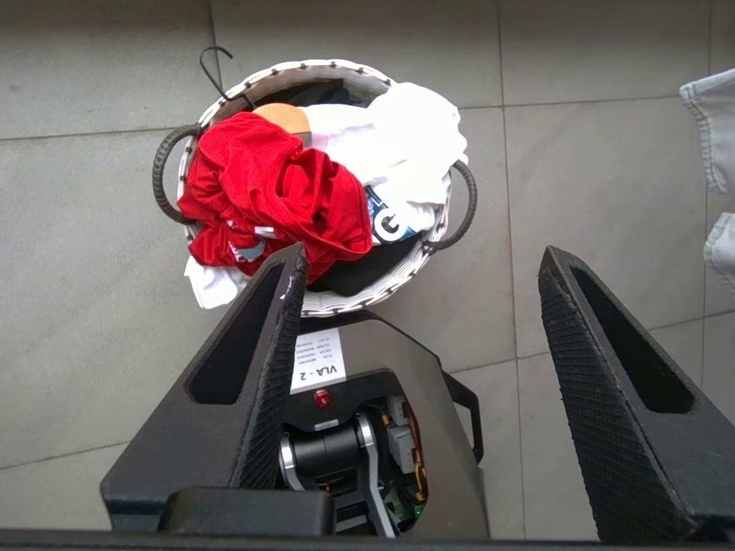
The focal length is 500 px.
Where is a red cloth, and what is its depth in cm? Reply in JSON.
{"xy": [265, 182], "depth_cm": 59.2}
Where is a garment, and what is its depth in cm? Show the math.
Location: (397, 142)
Edge pixels: (377, 97), (411, 234)
Span in the image = sqrt((411 - 377)**2 + (234 - 97)**2) = 141 px
Real span ~ 20.1 cm
Depth = focal length * real span / span in the image = 500 * 20.1 / 141 = 71.3 cm
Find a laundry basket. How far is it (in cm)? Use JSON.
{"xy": [289, 75], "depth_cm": 68.7}
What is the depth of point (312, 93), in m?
0.73
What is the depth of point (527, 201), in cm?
122.0
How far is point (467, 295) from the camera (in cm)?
121.9
